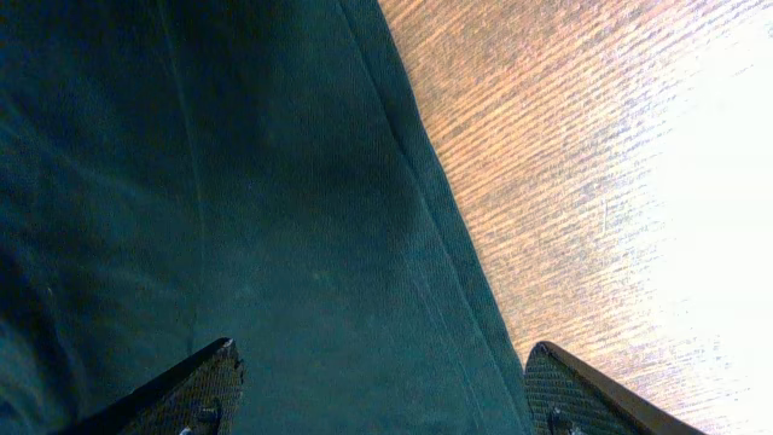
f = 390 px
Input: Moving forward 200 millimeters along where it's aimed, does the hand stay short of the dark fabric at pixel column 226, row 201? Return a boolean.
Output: false
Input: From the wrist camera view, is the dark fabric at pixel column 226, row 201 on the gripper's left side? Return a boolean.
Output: true
